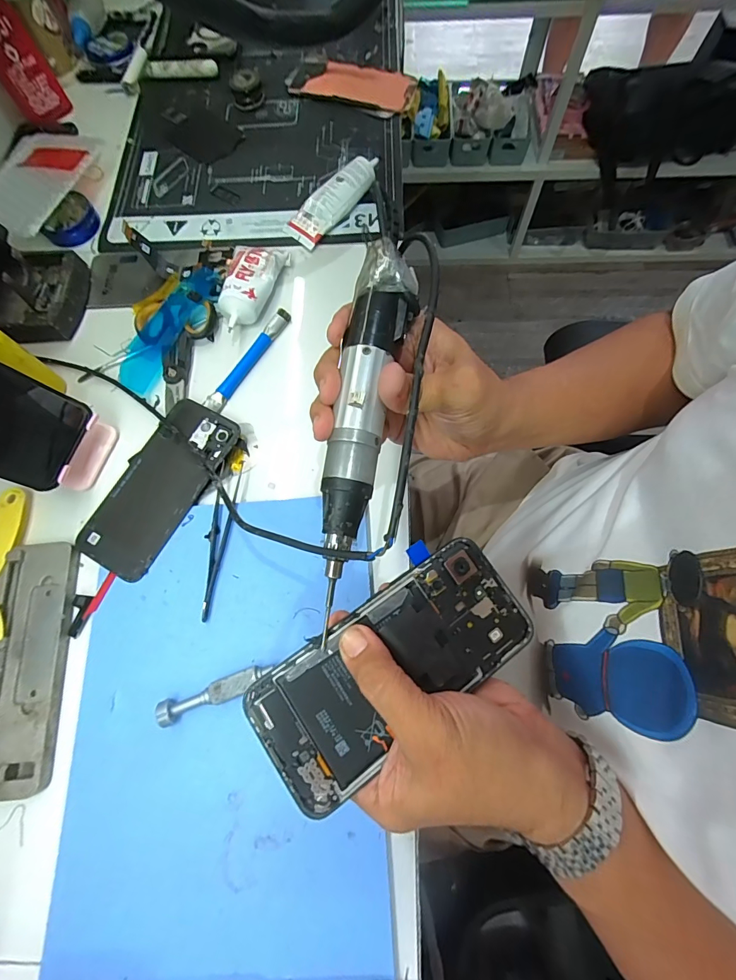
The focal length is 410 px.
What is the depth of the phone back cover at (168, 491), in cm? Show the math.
Opposite edges: (216, 413), (103, 568)
Real size across the line of sight ~ 16.6 cm
Size in the image = sqrt((216 - 103)**2 + (568 - 413)**2) = 192 px
Depth = focal length * real size / size in the image = 410 * 16.6 / 192 = 35.4 cm
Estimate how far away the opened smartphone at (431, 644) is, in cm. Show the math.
Opposite edges: (272, 763), (511, 593)
Real size across the line of sight ~ 16.4 cm
Size in the image = sqrt((511 - 272)**2 + (763 - 593)**2) = 293 px
Depth = focal length * real size / size in the image = 410 * 16.4 / 293 = 22.9 cm
